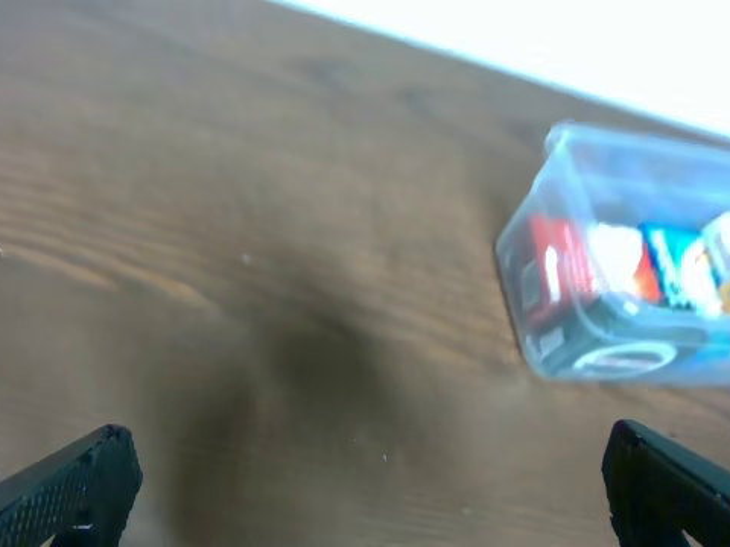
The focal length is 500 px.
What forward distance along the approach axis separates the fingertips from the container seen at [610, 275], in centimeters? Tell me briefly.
Still 14.6 cm.
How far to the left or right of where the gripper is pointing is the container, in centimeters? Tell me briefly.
Just about 12.3 cm right.
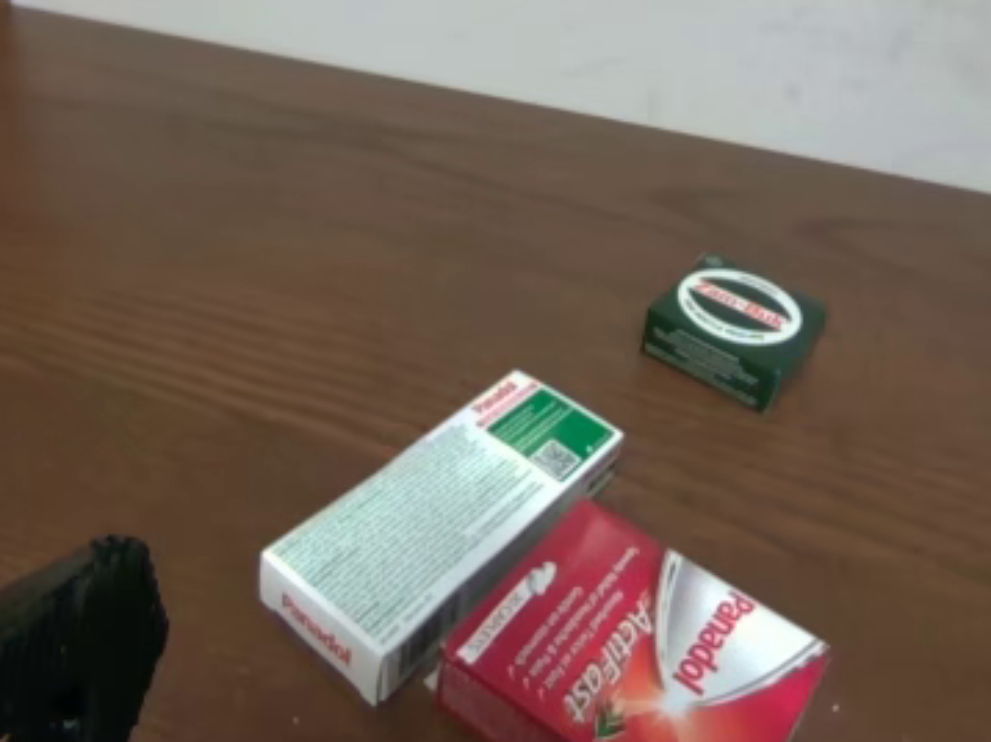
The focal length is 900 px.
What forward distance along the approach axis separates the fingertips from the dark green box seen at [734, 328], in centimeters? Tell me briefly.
Still 26.4 cm.
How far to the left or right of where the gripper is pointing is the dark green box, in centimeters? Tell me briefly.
Just about 7.3 cm right.
